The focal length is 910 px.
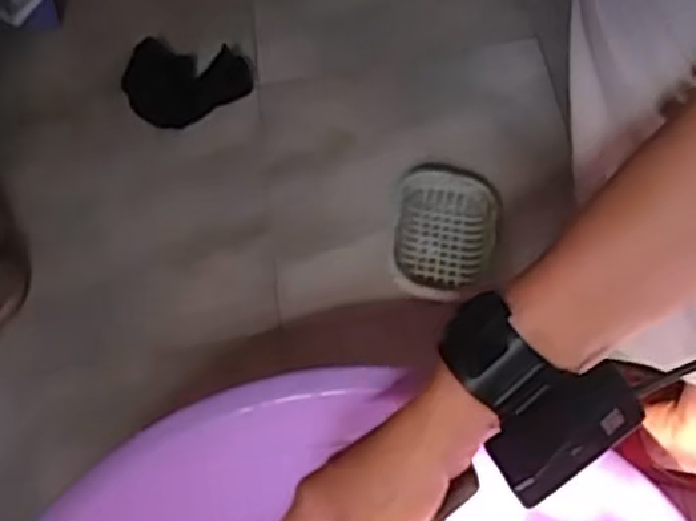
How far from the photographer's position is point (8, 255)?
33.16 inches

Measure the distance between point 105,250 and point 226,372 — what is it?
0.17m

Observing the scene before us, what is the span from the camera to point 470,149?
0.87m

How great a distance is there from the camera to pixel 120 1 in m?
1.03

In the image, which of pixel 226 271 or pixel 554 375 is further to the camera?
pixel 226 271

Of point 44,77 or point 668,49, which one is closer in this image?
point 668,49

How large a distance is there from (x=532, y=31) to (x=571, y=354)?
62.0 centimetres

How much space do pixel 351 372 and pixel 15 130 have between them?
545 millimetres

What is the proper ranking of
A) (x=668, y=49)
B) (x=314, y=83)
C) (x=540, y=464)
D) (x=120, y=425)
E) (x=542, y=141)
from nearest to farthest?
(x=540, y=464)
(x=668, y=49)
(x=120, y=425)
(x=542, y=141)
(x=314, y=83)

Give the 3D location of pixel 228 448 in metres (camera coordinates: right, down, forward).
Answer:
(-0.074, 0.118, 0.572)

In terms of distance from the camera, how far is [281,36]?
0.98m

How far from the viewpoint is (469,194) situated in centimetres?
82.8

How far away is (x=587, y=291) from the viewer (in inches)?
15.59

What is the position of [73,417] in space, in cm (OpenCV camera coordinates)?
(-22.5, 13.1, 77.2)

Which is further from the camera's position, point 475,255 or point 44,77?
point 44,77

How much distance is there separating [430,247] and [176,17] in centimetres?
40.7

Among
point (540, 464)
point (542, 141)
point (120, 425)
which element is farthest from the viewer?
point (542, 141)

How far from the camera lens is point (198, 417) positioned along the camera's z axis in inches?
22.26

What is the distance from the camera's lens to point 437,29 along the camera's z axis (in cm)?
97.4

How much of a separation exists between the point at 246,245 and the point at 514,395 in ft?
1.59

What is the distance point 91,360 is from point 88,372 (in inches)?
0.44

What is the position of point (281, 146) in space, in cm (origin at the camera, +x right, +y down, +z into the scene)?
(-6.4, -11.1, 91.2)

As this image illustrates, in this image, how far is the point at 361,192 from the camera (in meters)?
0.87
